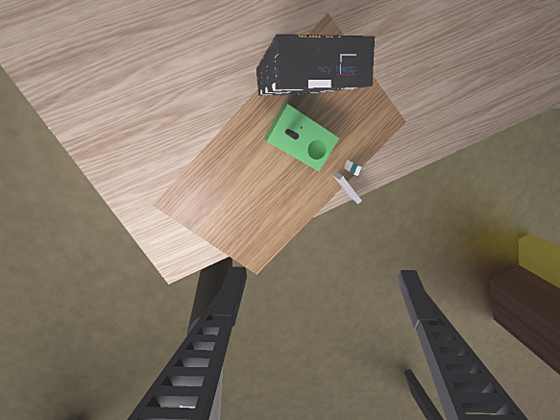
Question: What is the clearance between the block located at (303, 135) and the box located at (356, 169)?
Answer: approx. 5.9 centimetres

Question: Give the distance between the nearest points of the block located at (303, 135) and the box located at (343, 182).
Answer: approx. 4.7 centimetres

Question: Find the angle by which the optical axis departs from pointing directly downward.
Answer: approx. 24 degrees

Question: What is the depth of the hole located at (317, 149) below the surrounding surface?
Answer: approx. 2.3 centimetres

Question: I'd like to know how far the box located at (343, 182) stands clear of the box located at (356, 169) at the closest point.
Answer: approx. 1.7 centimetres

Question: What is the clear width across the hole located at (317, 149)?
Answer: approx. 3.5 centimetres

